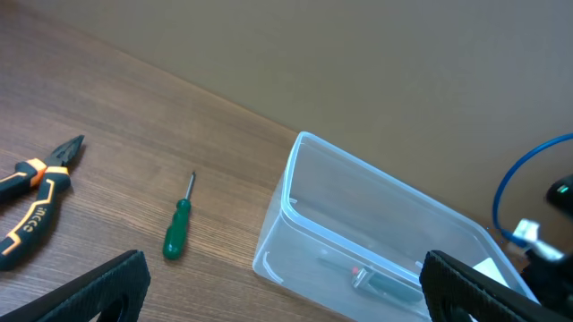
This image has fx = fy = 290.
| the container at [353, 229] depth along approach from fingertips (centimetres) | 28 |
| the screwdriver at [175, 236] lateral offset from jaws (centimetres) | 10 left |
| the screwdriver at [175, 236] distance along gripper axis (centimetres) | 14 |
| fingers to the pliers at [37, 173] forward along the gripper's axis (centimetres) | 15 |
